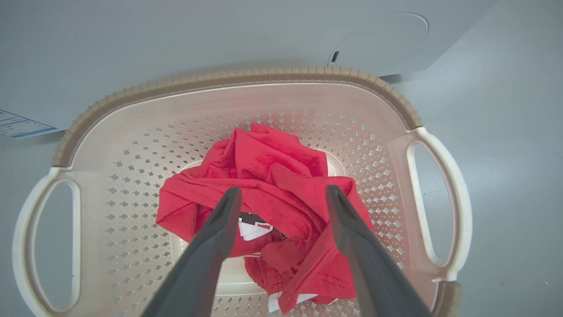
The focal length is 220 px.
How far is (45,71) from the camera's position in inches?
5.61
